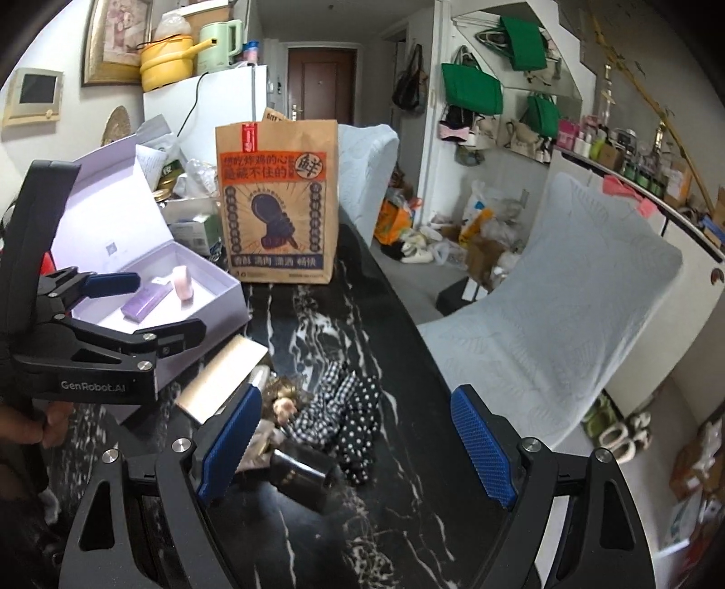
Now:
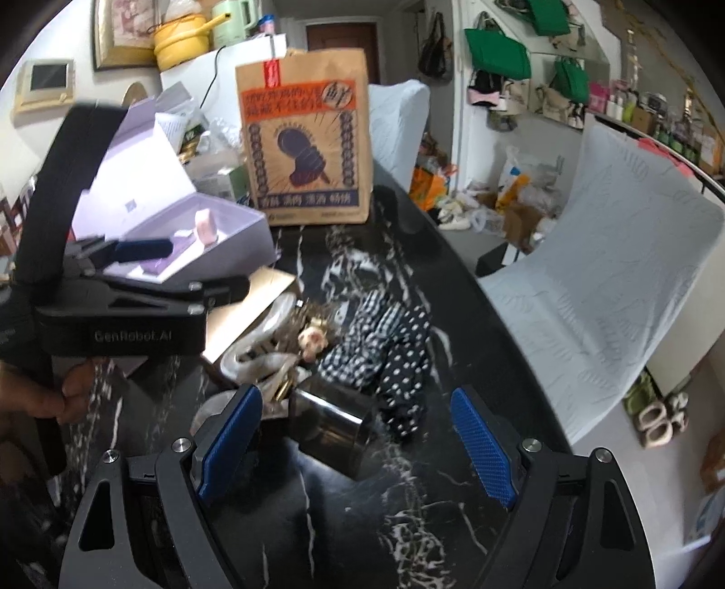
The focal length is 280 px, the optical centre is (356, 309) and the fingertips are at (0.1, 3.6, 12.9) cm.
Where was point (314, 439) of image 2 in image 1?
[289, 481]
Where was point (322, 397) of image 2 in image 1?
[294, 453]
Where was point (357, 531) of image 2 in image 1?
[325, 552]
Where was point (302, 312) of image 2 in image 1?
[275, 384]
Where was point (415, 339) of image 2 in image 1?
[367, 406]
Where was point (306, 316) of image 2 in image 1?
[278, 387]
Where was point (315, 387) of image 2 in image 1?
[288, 446]
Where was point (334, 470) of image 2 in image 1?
[305, 507]
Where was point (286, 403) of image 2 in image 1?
[266, 457]
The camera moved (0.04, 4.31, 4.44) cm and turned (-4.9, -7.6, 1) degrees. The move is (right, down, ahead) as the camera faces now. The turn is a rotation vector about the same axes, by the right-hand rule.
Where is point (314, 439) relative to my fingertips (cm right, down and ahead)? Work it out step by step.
Same point in image 1: (289, 481)
Lens distortion: too large to triangulate
Depth by eye ≈ 14.5 cm
Right of the camera ≈ -2.4 cm
Down from the camera ≈ 7.4 cm
Offset = (right, down, depth) − fingertips = (-2.4, 7.4, 14.5) − (0.1, 3.6, 12.9) = (-2.5, 3.8, 1.6) cm
Would the fingertips close on that exact spot? no
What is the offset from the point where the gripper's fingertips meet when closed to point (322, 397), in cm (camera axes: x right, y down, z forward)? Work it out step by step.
Same point in image 1: (294, 453)
Lens distortion: too large to triangulate
Depth by eye ≈ 14.2 cm
Right of the camera ≈ -1.8 cm
Down from the camera ≈ 4.6 cm
Offset = (right, down, depth) − fingertips = (-1.8, 4.6, 14.2) − (0.1, 3.6, 12.9) = (-1.9, 1.0, 1.3) cm
Would the fingertips close on that exact spot? maybe
